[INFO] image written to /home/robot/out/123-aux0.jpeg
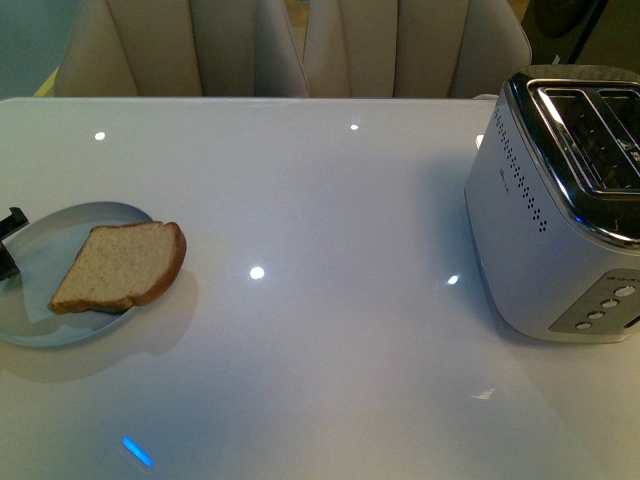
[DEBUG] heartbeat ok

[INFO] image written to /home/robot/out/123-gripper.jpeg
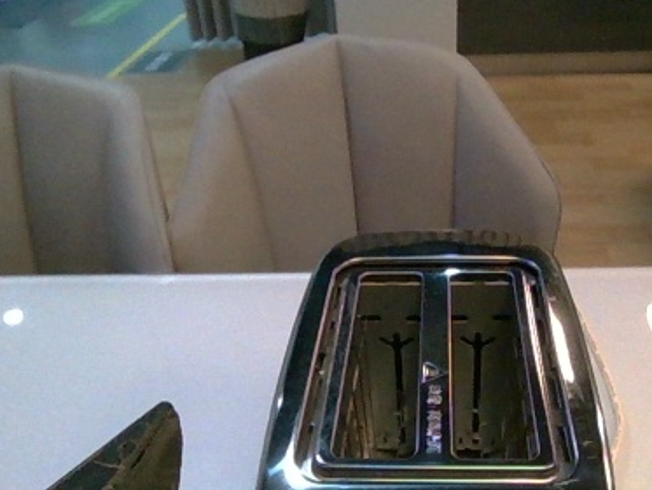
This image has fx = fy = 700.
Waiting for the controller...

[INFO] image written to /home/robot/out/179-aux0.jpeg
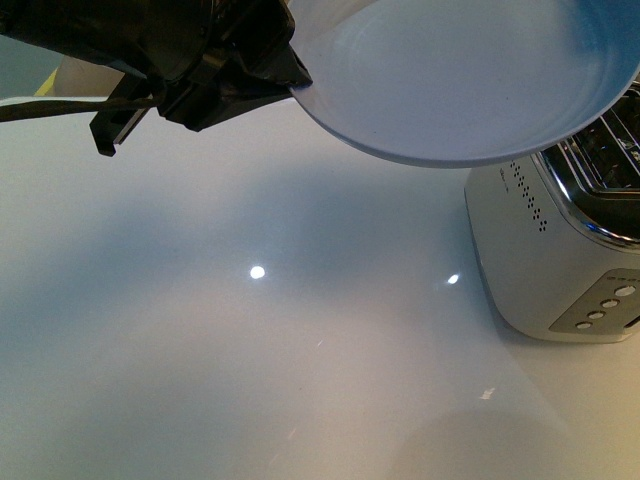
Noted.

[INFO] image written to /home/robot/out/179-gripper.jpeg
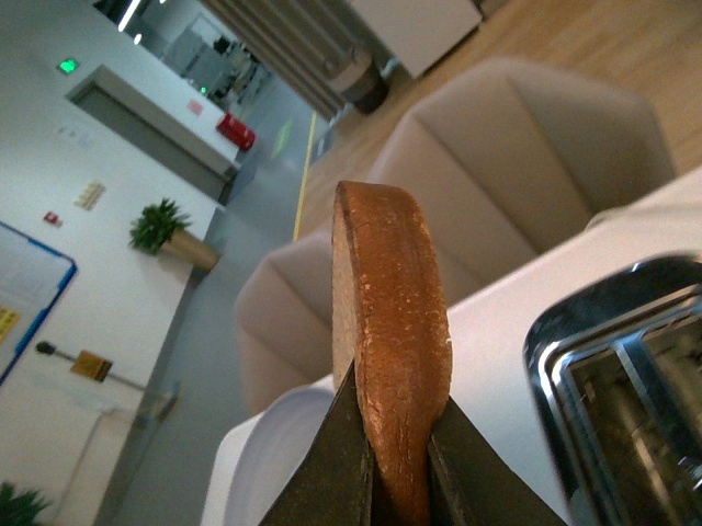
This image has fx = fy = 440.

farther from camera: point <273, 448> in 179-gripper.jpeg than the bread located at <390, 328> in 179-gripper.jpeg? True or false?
True.

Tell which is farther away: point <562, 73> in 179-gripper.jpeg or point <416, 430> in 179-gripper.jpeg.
Looks like point <562, 73> in 179-gripper.jpeg.

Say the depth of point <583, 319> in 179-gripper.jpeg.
I'd estimate 32.0 cm.

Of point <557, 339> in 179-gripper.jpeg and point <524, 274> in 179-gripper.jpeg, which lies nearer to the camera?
point <557, 339> in 179-gripper.jpeg

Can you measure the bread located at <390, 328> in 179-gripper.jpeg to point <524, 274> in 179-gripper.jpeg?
My estimate is 61.2 cm.

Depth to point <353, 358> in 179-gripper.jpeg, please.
Point <353, 358> in 179-gripper.jpeg sits about 8.6 cm away.

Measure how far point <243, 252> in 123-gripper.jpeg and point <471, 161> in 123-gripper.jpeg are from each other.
That's roughly 31.7 cm.

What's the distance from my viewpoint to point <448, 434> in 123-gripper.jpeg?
30.1 cm, roughly.

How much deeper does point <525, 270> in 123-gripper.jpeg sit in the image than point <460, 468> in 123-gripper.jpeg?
It's 12.3 cm farther away.

